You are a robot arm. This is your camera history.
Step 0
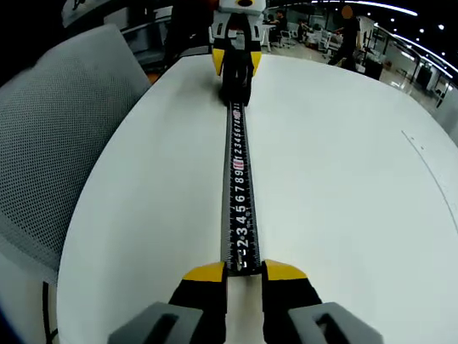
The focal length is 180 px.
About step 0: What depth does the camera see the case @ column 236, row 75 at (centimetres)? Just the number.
24.1
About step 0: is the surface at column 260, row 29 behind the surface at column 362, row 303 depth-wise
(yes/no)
Yes
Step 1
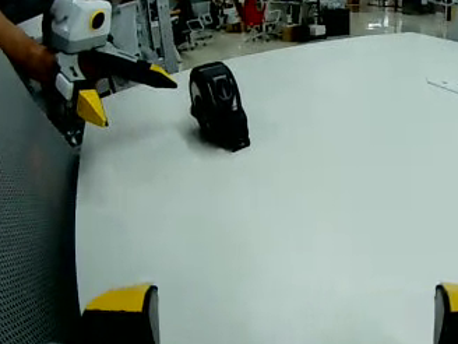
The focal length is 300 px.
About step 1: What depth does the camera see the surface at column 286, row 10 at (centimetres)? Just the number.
452.6
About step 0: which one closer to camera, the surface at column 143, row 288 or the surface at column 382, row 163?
surface at column 143, row 288
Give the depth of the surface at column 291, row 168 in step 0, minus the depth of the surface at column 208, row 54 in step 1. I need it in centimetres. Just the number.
-400.8
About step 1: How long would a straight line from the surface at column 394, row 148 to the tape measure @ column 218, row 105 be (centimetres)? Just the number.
19.9
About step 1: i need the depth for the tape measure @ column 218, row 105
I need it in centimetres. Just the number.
32.1
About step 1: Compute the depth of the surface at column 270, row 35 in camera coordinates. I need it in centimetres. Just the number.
471.7
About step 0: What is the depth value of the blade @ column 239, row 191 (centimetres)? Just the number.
15.9
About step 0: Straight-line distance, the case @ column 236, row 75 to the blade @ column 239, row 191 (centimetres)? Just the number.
17.9
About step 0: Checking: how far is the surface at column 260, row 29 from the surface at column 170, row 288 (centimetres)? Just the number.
38.1
